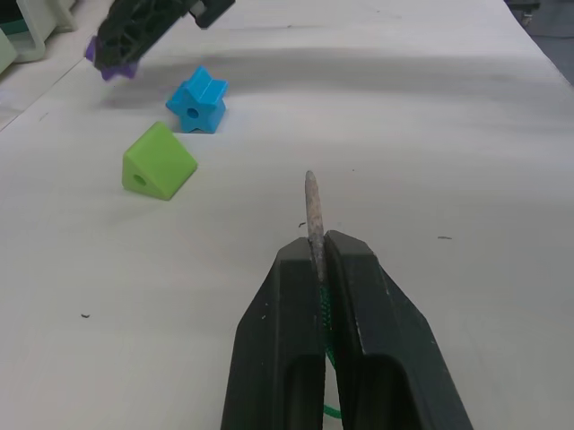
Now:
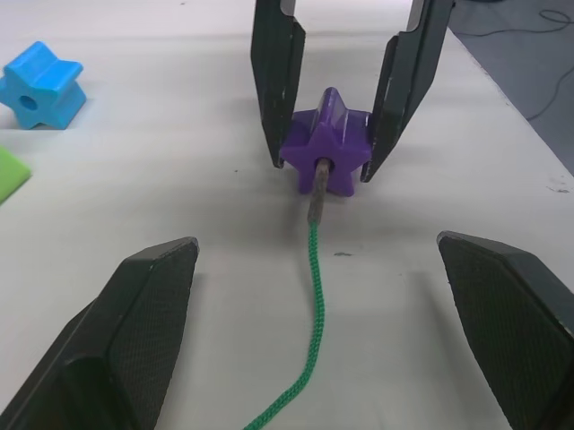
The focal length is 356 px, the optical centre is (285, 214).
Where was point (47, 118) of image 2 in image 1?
[202, 125]
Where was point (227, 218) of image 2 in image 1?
[351, 206]
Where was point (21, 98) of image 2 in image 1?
[188, 110]
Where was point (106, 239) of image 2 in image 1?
[261, 217]
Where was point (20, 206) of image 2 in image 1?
[193, 190]
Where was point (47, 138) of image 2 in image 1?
[202, 140]
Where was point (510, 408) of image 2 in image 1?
on the gripper
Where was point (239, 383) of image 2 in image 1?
hidden
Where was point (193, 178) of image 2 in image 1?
[320, 175]
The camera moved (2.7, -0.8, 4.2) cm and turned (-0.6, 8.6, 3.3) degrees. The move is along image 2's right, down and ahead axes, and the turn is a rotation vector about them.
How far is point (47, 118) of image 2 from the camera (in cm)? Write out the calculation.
In image 1: (202, 125)
Lens distortion: small
With the camera's turn undone = (202, 125) rotated by (0.6, -8.6, -3.3) degrees = (137, 123)
Parallax in x = 137 − 47 = 90 px
Pixels from centre = 137 − 285 = -148 px
Depth = (focal length × move right − pixels from centre × move ahead) ÷ parallax = (356 × 2.7 − (-148) × 4.2) ÷ 90 = (961.2 − (-621.6)) ÷ 90 = 1582.8 ÷ 90 = 17.6 cm
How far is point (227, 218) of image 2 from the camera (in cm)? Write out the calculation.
In image 1: (351, 206)
Lens distortion: small
With the camera's turn undone = (351, 206) rotated by (0.6, -8.6, -3.3) degrees = (296, 200)
Parallax in x = 296 − 227 = 69 px
Pixels from centre = 296 − 285 = 11 px
Depth = (focal length × move right − pixels from centre × move ahead) ÷ parallax = (356 × 2.7 − 11 × 4.2) ÷ 69 = (961.2 − 46.2) ÷ 69 = 915 ÷ 69 = 13.3 cm
